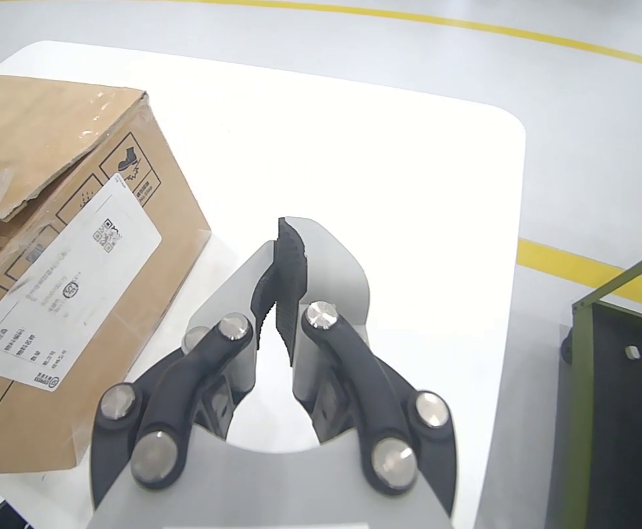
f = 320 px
- the spot at (x=524, y=214) distance from viewpoint (meters): 1.09
- farther from viewpoint the spot at (x=77, y=234) vs the spot at (x=484, y=59): spot at (x=484, y=59)
- closest to lens, the spot at (x=121, y=396) or the white label at (x=62, y=296): spot at (x=121, y=396)
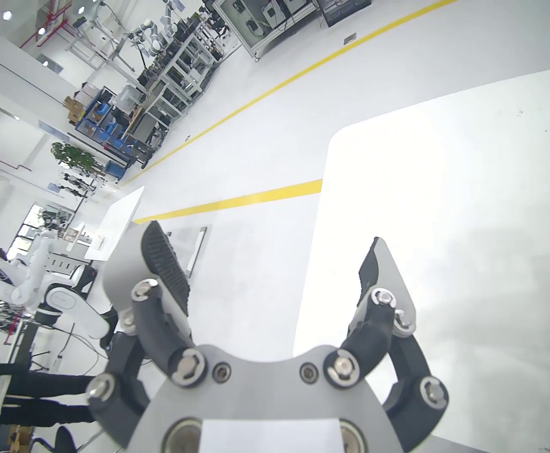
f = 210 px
- the floor at (x=258, y=128) distance from viewpoint (meters): 2.09
- farther from viewpoint the spot at (x=246, y=167) vs the spot at (x=420, y=328): spot at (x=246, y=167)
- closest to lens, the spot at (x=250, y=51) or the spot at (x=104, y=336): spot at (x=104, y=336)
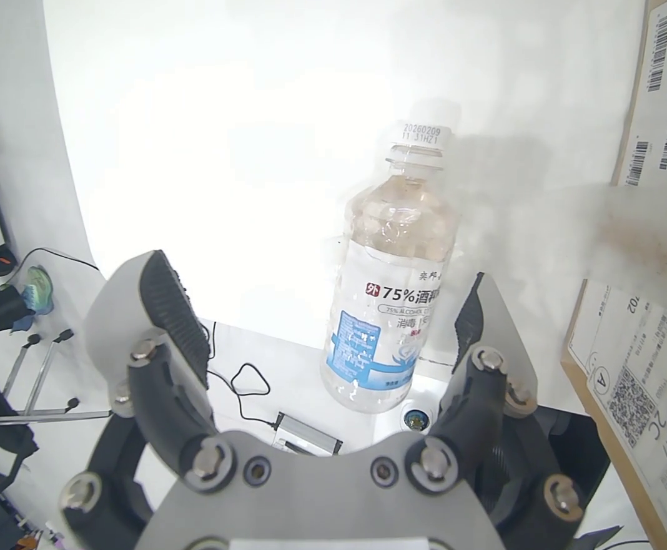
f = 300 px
- the spot at (x=254, y=417) distance from viewpoint (meters): 1.28
- farther from viewpoint the spot at (x=238, y=447) vs the spot at (x=275, y=370): spot at (x=275, y=370)
- closest to lens, the spot at (x=9, y=106) or the spot at (x=123, y=72): spot at (x=123, y=72)
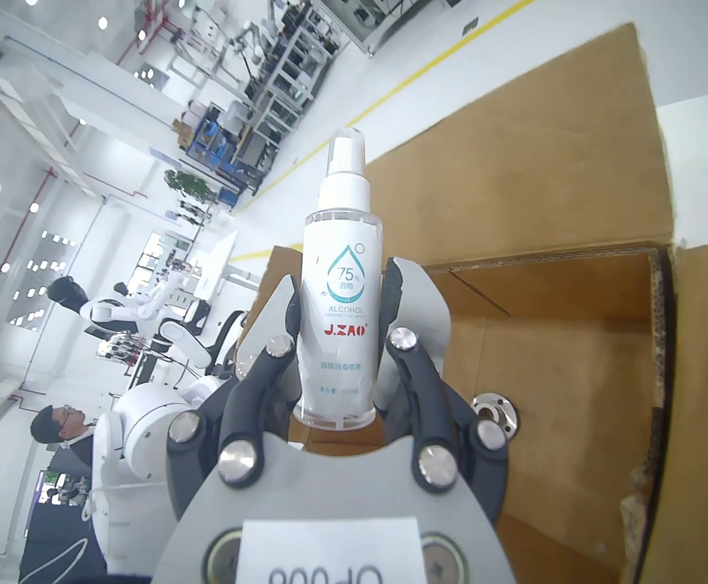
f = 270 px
- the white alcohol spray bottle at (x=342, y=231) distance from viewpoint (meters): 0.11
- farther from viewpoint the spot at (x=552, y=55) vs the spot at (x=82, y=254): spot at (x=82, y=254)
- closest to lens, the spot at (x=216, y=219) or the spot at (x=204, y=165): spot at (x=204, y=165)
